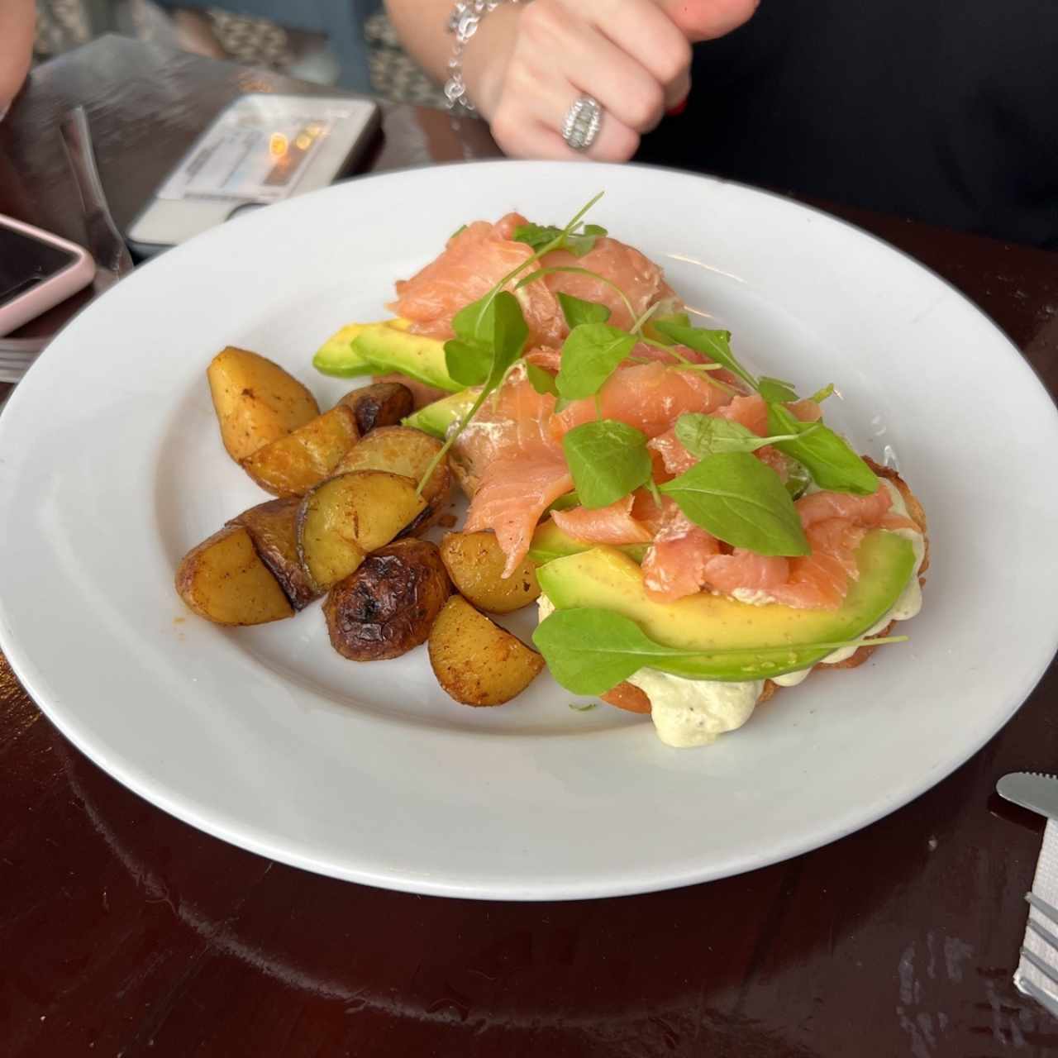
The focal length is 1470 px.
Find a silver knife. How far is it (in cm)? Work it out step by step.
Location: (94, 202)
Edges: (71, 111), (113, 283)
Size in pixels = sqrt((113 - 71)^2 + (283 - 111)^2) = 177 px
Physical size ≈ 7.2 cm
Depth = focal length * physical size / size in pixels = 1470 * 7.2 / 177 = 59.8 cm
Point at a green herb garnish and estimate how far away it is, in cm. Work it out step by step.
Location: (627, 652)
Edges: (539, 649), (903, 639)
Size in pixels = sqrt((903 - 539)^2 + (649 - 639)^2) = 364 px
Physical size ≈ 10.0 cm
Depth = focal length * physical size / size in pixels = 1470 * 10.0 / 364 = 40.4 cm
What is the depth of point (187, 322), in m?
0.548
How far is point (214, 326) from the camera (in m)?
0.552
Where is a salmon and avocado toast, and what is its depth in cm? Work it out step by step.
Location: (643, 477)
Edges: (423, 270), (855, 664)
Size in pixels = sqrt((855 - 423)^2 + (664 - 270)^2) = 585 px
Physical size ≈ 17.0 cm
Depth = focal length * physical size / size in pixels = 1470 * 17.0 / 585 = 42.7 cm
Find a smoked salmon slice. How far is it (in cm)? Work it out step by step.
Location: (474, 282)
Edges: (397, 283), (544, 283)
Size in pixels = 544 - 397 = 147 px
Physical size ≈ 5.2 cm
Depth = focal length * physical size / size in pixels = 1470 * 5.2 / 147 = 52.0 cm
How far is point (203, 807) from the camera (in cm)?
38.6
